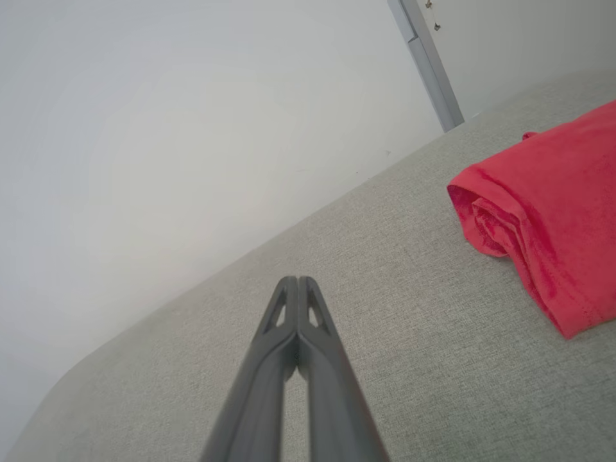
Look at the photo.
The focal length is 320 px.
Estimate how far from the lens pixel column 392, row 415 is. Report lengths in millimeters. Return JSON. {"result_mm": 185}
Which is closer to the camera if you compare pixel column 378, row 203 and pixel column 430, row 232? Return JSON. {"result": "pixel column 430, row 232"}
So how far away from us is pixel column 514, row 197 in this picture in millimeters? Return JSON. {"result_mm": 208}
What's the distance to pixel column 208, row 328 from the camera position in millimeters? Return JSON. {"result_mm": 360}
